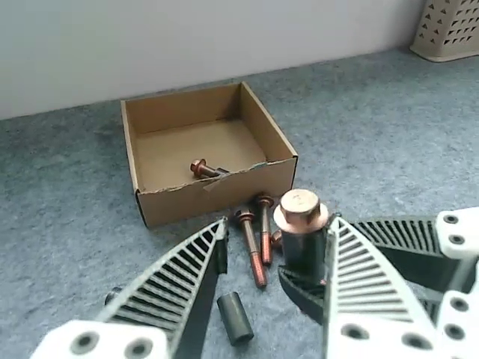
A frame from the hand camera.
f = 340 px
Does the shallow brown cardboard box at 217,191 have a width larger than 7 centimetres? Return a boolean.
true
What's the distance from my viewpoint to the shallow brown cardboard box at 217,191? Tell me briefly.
Looks like 31.5 centimetres.
